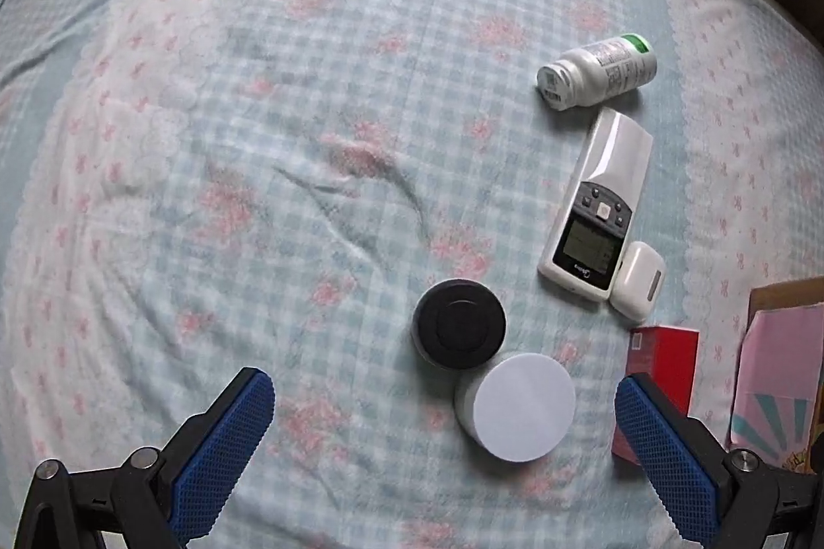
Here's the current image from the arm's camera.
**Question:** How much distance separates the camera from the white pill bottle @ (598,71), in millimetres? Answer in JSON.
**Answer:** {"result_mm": 276}

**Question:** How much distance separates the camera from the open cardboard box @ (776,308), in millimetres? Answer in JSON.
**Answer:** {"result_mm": 284}

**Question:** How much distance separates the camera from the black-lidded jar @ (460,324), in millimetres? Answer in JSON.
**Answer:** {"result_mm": 226}

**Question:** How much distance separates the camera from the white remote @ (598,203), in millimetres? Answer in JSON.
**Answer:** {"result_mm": 288}

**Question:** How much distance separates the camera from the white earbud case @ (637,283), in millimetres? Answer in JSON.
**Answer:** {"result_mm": 282}

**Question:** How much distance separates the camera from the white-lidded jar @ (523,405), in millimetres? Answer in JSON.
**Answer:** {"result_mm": 229}

